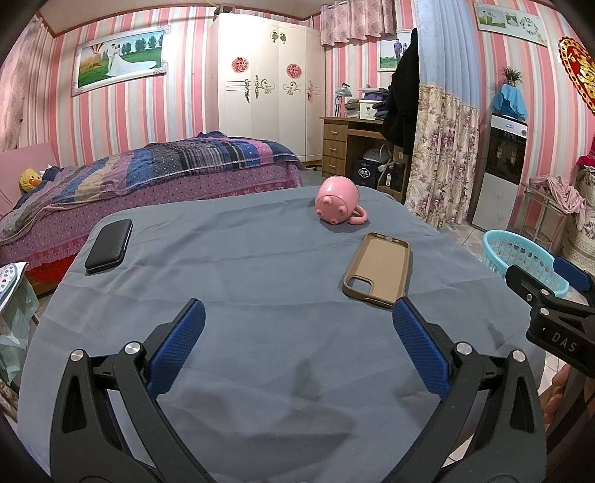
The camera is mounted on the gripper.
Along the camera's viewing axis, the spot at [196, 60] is 2130 millimeters out.
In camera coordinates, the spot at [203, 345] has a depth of 188 millimeters.
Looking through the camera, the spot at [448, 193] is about 1260 millimeters away.
